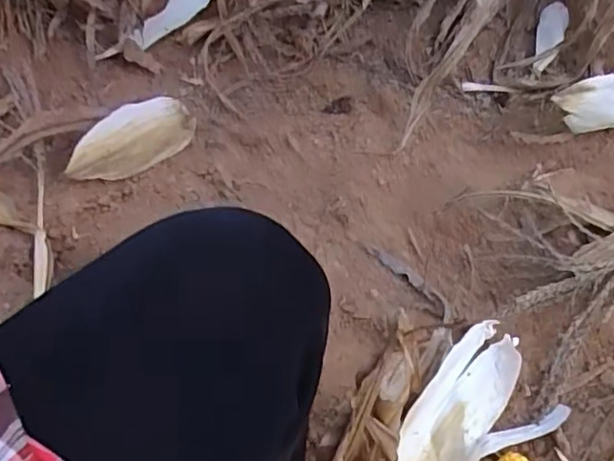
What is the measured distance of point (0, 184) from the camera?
0.896m

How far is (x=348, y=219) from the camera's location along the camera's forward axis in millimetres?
817

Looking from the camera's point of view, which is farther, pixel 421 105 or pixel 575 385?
pixel 421 105

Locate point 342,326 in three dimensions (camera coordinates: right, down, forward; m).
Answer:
(0.043, 0.112, 0.726)

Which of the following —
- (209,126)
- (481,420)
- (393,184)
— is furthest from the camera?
(209,126)

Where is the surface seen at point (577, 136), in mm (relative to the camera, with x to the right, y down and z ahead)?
(408, -141, 903)

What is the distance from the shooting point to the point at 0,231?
82.6cm

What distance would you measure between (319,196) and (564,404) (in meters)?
0.410

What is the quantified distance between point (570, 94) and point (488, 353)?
1.333 feet

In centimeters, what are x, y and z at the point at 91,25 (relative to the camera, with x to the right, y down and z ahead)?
(-34.4, -33.2, 104.5)

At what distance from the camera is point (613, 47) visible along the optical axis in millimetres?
1044

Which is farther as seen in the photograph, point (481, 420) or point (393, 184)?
point (393, 184)

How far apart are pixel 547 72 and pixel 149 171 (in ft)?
2.195

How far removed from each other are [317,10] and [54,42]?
43.3cm

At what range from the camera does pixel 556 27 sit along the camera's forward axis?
1064 mm

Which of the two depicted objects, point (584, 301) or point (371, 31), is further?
point (371, 31)

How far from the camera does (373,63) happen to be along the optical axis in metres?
1.058

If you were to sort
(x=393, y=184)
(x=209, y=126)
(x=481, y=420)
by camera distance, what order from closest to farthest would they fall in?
(x=481, y=420) < (x=393, y=184) < (x=209, y=126)

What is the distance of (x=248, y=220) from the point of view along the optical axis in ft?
1.252

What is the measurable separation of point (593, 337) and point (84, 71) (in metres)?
0.870

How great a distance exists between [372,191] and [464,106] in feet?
0.855

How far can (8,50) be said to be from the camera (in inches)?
41.56

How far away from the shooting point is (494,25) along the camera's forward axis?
106.4 cm
